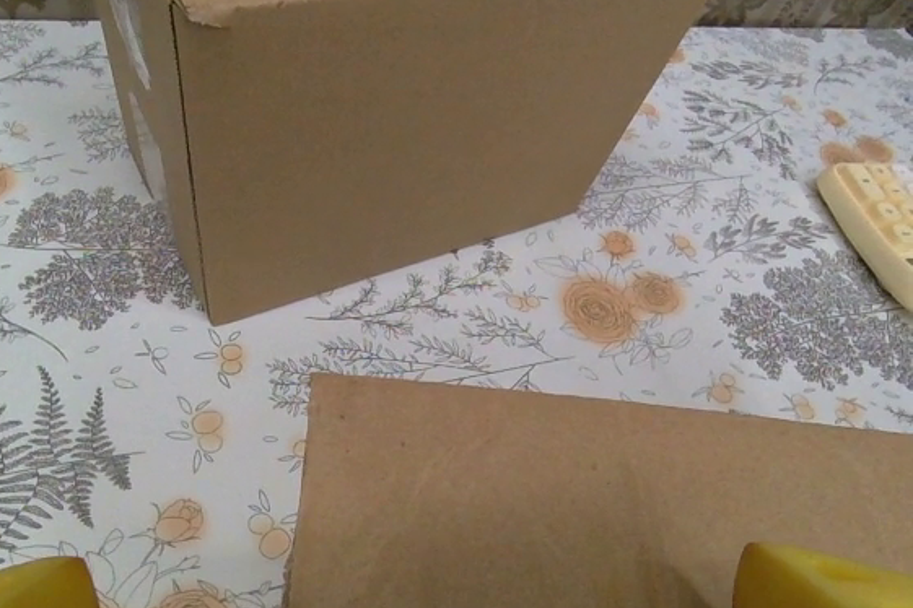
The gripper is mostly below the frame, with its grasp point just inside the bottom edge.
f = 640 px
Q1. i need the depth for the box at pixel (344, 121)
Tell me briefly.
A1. It's 22.7 centimeters away.

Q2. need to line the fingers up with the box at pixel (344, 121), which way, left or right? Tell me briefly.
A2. The answer is left.

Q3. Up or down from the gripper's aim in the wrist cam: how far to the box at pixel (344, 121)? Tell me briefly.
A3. That's 4.7 centimeters up, gripper frame.

